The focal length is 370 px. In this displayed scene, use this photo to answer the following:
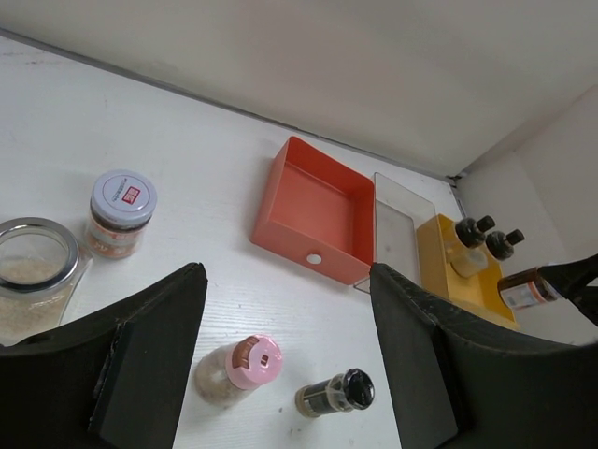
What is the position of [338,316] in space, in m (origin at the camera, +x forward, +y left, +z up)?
(0.558, -0.057, -0.132)

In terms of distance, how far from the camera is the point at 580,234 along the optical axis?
0.771m

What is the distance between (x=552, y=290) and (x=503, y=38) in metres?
0.440

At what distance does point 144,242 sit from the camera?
452mm

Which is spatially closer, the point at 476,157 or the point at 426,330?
the point at 426,330

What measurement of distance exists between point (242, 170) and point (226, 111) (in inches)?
4.98

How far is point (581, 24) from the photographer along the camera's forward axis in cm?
64.2

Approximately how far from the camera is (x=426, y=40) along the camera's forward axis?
0.618 meters

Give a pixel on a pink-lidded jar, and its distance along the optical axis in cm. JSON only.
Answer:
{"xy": [238, 368], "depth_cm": 33.6}

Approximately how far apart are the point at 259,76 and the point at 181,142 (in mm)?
185

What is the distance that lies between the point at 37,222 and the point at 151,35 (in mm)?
366

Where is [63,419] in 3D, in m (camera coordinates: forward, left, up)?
(0.063, 0.041, -0.033)

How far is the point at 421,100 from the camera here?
2.422ft

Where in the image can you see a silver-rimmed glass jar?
(33,271)

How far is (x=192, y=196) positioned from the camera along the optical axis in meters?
0.522

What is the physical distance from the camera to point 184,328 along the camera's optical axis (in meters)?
0.121

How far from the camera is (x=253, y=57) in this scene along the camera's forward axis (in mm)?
594

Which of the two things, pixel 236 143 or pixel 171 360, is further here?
pixel 236 143

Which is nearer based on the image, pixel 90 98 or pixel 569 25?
pixel 90 98

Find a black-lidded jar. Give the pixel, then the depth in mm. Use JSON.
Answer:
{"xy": [334, 393], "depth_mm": 398}
